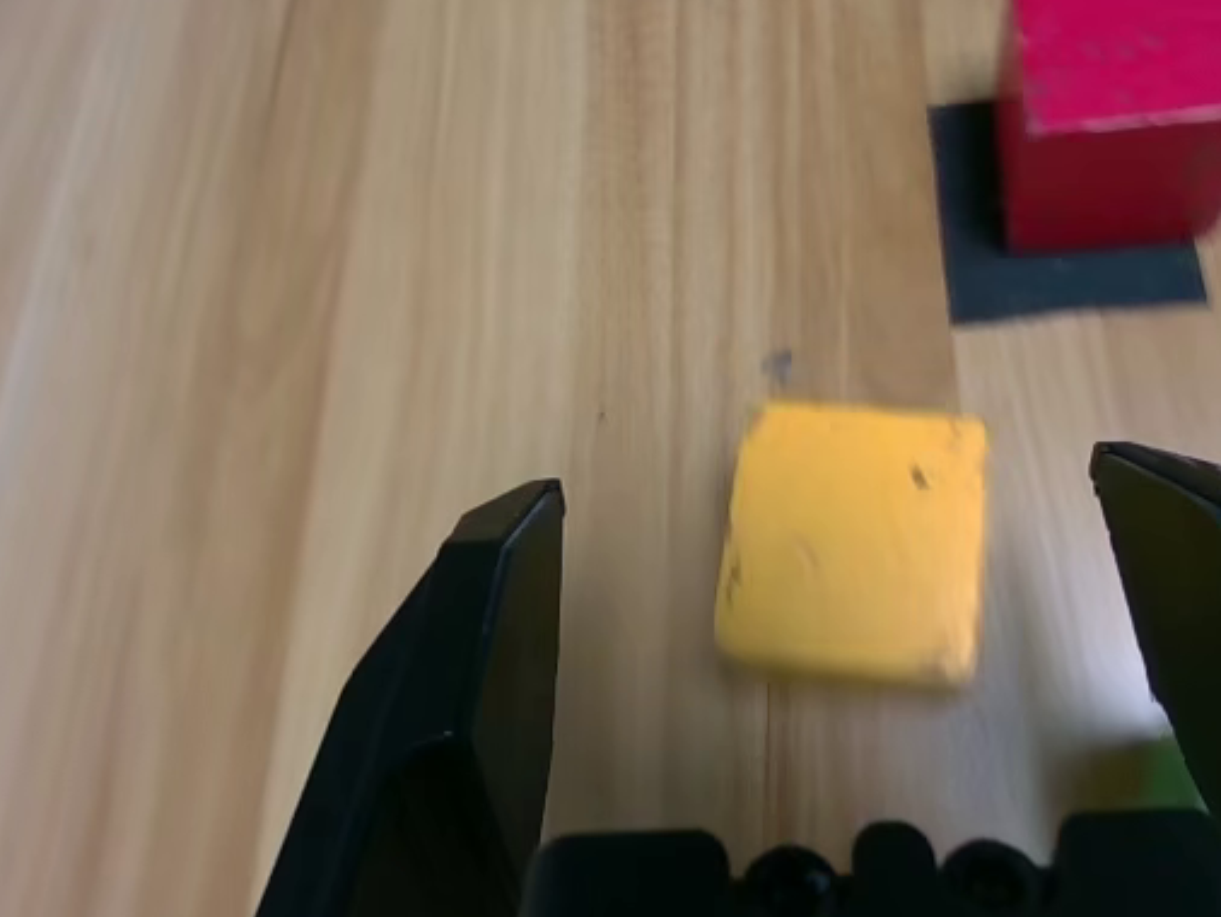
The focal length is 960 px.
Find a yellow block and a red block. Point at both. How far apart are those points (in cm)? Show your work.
Yellow block: pixel (850, 570), depth ≈ 14.5 cm
Red block: pixel (1140, 78), depth ≈ 16.4 cm
Offset in the image plane ≈ 9.8 cm
Depth offset = 16.4 - 14.5 = 1.9 cm
Distance = sqrt(offset in the image plane^2 + depth offset^2) = sqrt(9.8^2 + 1.9^2) = 10.0 cm
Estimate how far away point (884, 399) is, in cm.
19.4
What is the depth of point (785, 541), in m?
0.15
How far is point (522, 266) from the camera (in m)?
0.22
